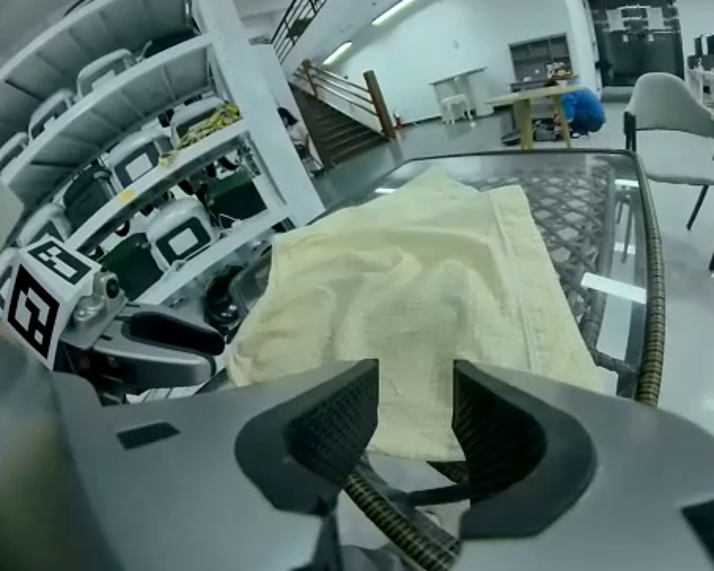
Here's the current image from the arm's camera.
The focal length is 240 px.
- depth to point (397,304): 0.2 m
- point (433,79) depth value: 3.1 m
- point (582,203)/point (504,62) farther from lens: point (504,62)
- d(point (474,136), the pants near (411,287)): 3.2 m
- camera depth of point (364,241): 0.3 m
- point (474,136) depth beyond the pants near (411,287): 2.2 m
- real distance point (433,79) to point (397,304): 4.8 m
- estimated depth of point (441,134): 3.0 m
